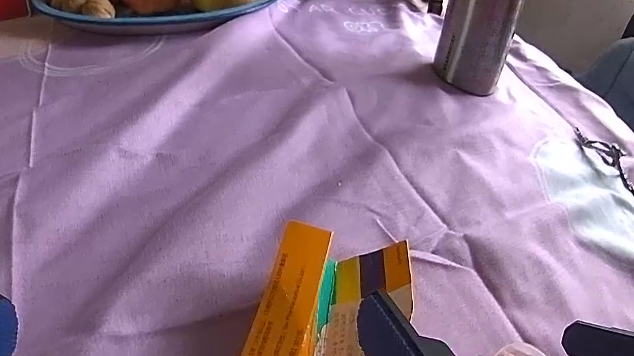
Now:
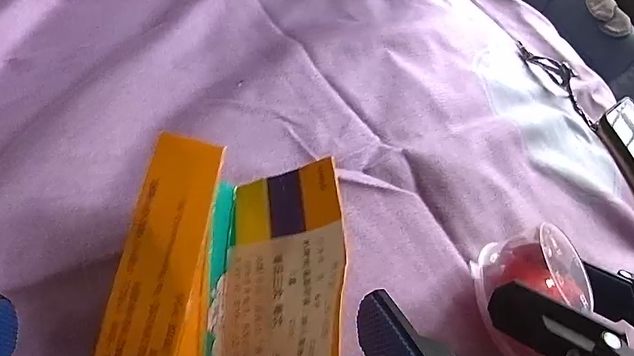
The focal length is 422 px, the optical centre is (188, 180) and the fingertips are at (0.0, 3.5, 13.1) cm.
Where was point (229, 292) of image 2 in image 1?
[329, 337]
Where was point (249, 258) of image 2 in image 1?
[344, 313]
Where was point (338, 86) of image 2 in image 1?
[415, 184]
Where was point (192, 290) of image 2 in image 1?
[307, 328]
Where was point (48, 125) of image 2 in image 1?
[196, 210]
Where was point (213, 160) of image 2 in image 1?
[324, 241]
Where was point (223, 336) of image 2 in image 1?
out of view
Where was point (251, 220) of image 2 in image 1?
[347, 286]
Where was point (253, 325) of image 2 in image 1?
out of view
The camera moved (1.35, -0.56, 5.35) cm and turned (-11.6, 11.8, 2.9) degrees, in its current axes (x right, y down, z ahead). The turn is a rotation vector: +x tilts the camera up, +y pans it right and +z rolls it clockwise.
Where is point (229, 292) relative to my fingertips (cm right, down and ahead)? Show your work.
Match in image 1: (329, 337)
Lens distortion: too large to triangulate
Depth by eye ≈ 12.1 cm
Right of the camera = (x − centre x) × depth / focal length = (229 − 188) × 12.1 / 422 = 1.2 cm
Down from the camera = (y − centre y) × depth / focal length = (292 − 180) × 12.1 / 422 = 3.2 cm
From the fingertips = (right, down, depth) − fingertips = (1.2, 3.2, 12.1) − (0.0, 3.5, 13.1) = (1.2, -0.3, -1.0) cm
Would the fingertips close on that exact spot? yes
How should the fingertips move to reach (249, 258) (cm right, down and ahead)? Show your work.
Match in image 1: (344, 313)
Lens distortion: too large to triangulate
Depth by eye ≈ 12.5 cm
Right of the camera = (x − centre x) × depth / focal length = (249 − 188) × 12.5 / 422 = 1.8 cm
Down from the camera = (y − centre y) × depth / focal length = (258 − 180) × 12.5 / 422 = 2.3 cm
From the fingertips = (right, down, depth) − fingertips = (1.8, 2.3, 12.5) − (0.0, 3.5, 13.1) = (1.8, -1.2, -0.6) cm
Would the fingertips close on that exact spot? maybe
